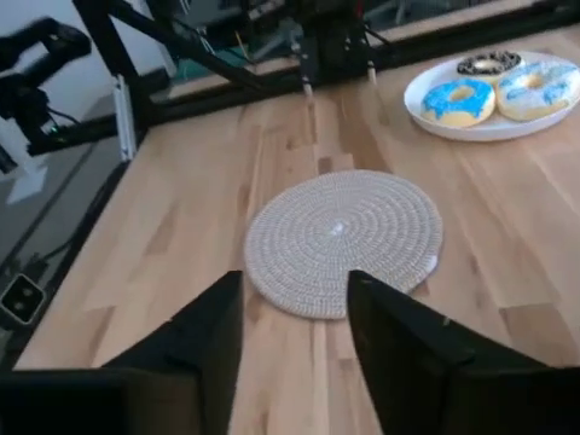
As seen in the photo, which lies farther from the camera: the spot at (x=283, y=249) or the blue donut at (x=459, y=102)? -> blue donut at (x=459, y=102)
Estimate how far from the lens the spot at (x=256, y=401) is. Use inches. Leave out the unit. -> 11.8
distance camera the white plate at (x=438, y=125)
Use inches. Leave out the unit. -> 18.6
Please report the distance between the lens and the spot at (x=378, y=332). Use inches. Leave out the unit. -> 3.3
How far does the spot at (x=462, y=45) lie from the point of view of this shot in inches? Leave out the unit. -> 25.1
